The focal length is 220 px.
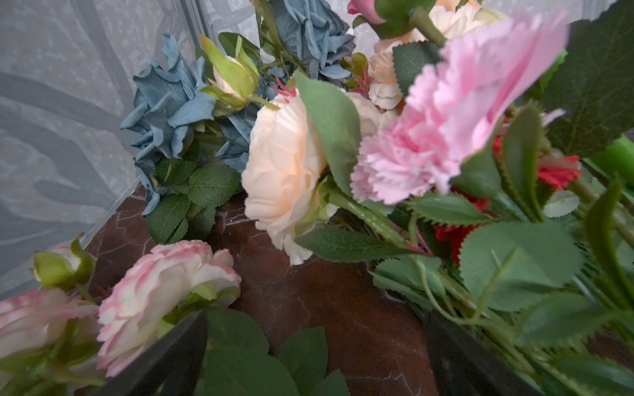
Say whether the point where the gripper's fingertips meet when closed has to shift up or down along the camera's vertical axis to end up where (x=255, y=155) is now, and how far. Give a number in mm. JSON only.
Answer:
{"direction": "up", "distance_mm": 68}

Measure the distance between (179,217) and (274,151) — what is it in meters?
0.12

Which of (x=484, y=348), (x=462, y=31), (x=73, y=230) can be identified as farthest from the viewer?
(x=73, y=230)

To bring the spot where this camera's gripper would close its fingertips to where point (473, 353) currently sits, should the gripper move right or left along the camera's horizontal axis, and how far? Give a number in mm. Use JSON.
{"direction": "right", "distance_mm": 48}

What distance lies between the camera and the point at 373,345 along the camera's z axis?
151mm

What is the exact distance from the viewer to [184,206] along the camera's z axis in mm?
176

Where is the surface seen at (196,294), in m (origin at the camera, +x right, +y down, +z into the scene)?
(-0.069, 0.053, 0.128)

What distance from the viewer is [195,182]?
176 millimetres

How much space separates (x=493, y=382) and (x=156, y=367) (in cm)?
9.5

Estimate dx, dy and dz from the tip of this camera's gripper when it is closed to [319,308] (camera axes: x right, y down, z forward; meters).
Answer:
(0.003, 0.028, 0.070)

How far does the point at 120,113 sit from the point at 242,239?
23.9 centimetres

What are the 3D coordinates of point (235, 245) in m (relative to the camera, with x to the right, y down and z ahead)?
(-0.070, 0.040, 0.194)

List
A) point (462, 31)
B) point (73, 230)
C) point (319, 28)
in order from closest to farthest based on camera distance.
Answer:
point (462, 31) → point (319, 28) → point (73, 230)

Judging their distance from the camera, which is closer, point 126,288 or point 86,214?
point 126,288

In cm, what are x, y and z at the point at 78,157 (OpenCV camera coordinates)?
(-25.8, -4.0, 24.1)

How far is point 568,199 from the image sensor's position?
150 mm

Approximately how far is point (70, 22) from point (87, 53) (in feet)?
0.08

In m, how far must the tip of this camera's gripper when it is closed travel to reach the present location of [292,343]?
0.07

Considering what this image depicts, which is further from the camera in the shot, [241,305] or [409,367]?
[241,305]

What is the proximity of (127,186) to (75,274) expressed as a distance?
0.19m

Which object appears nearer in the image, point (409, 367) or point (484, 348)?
point (484, 348)

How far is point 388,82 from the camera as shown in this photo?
0.460 feet

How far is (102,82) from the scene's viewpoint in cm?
25.6

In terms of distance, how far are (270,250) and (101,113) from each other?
25.9 cm

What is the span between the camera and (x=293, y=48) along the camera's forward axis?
15.9 centimetres

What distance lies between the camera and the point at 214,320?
0.13 meters

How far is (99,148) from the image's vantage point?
260mm
